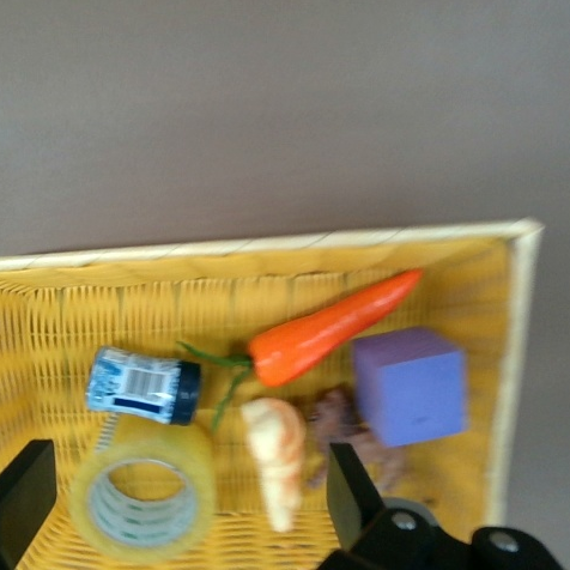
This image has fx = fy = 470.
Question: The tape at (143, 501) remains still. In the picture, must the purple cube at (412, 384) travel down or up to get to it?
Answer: down

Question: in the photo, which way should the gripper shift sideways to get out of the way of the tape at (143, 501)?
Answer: right

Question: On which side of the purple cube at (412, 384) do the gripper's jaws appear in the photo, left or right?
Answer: left

